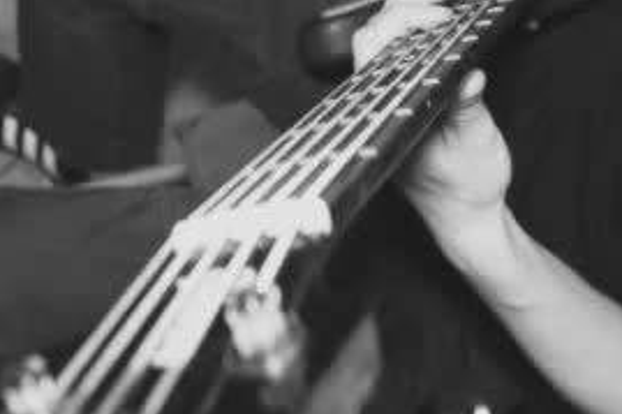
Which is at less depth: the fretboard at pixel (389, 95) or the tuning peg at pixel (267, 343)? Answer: the tuning peg
